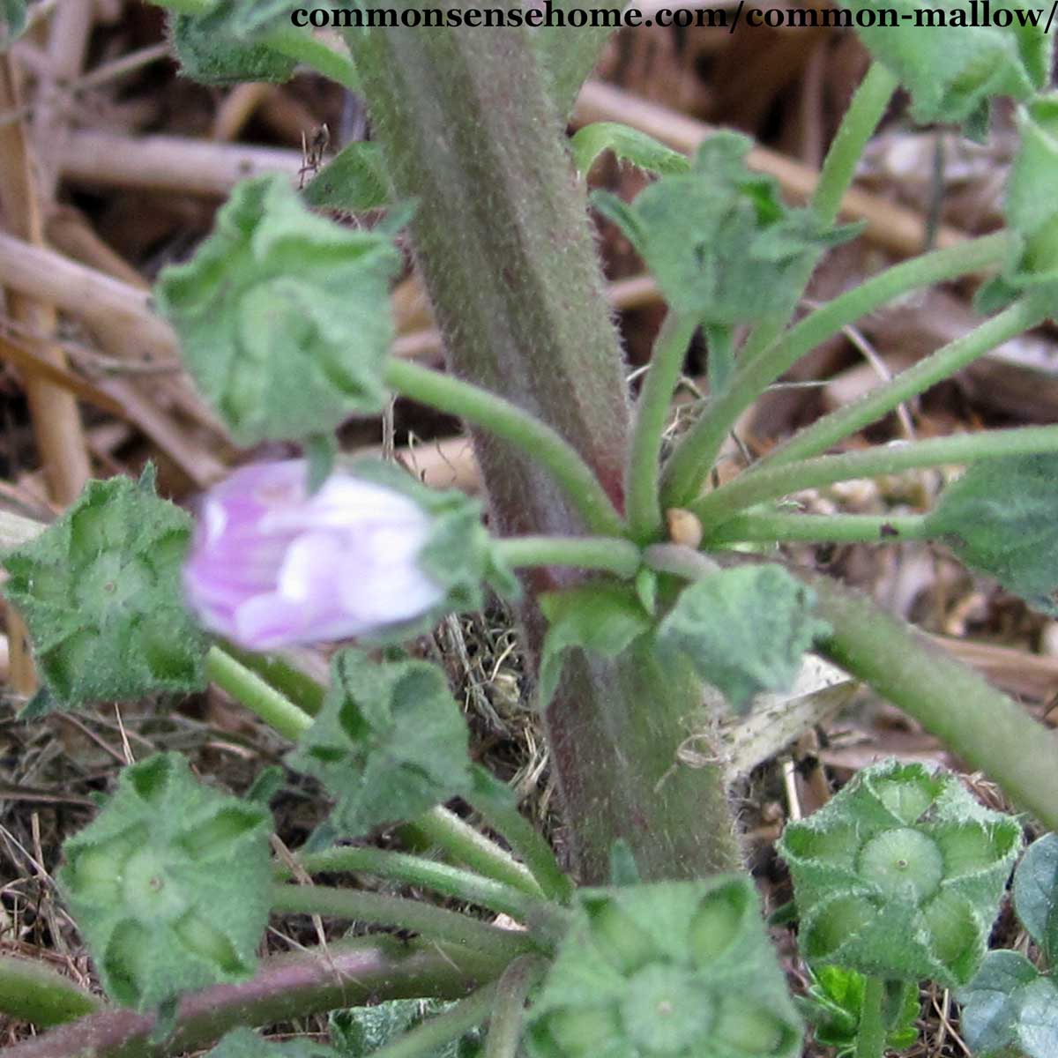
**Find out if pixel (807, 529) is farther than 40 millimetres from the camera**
Yes.

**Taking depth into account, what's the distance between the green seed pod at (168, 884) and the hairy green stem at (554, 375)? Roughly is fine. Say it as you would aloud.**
Twenty-five millimetres.

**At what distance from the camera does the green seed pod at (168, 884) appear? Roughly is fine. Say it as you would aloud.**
Ninety-nine millimetres.

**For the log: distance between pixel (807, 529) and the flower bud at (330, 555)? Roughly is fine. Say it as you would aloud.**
Nineteen millimetres.

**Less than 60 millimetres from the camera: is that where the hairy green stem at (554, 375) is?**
No.

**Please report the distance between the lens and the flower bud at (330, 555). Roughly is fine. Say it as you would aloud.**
Eighty-nine millimetres.

